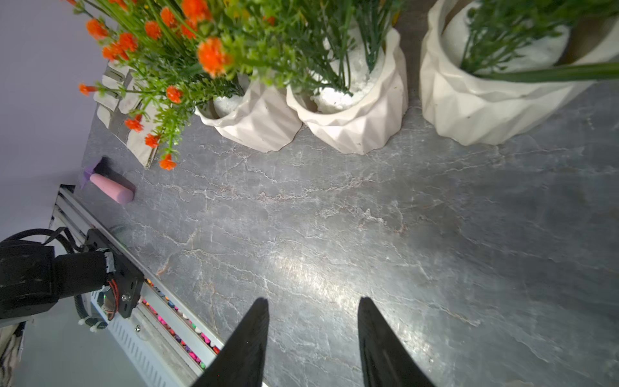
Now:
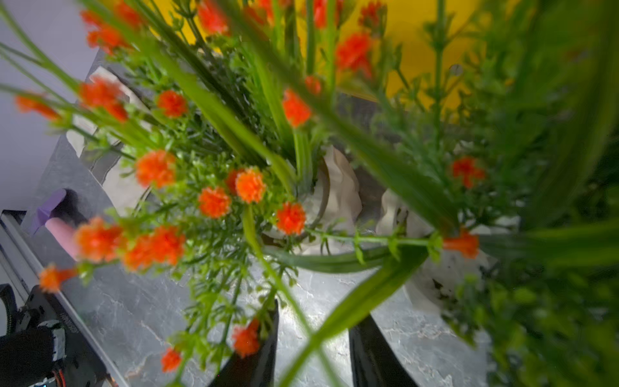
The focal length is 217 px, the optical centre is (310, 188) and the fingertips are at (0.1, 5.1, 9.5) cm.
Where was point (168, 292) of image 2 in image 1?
[179, 208]
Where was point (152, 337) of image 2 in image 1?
[171, 243]
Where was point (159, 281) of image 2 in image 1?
[172, 202]
